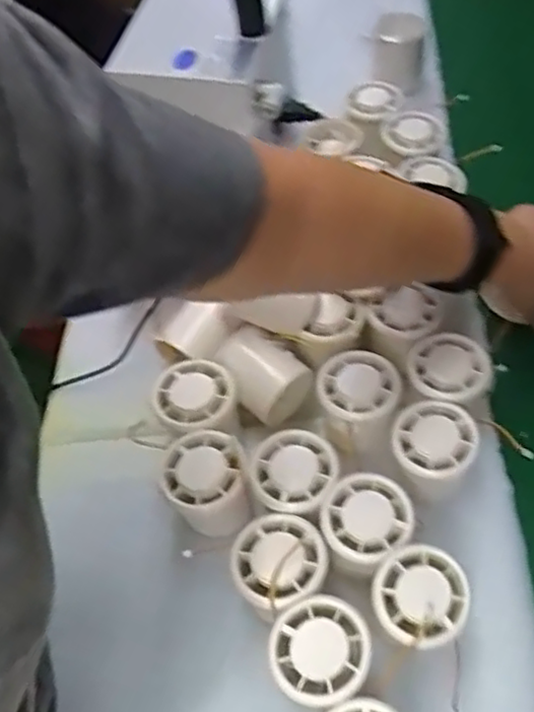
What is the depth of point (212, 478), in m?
0.422
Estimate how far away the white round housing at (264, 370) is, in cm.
50.0
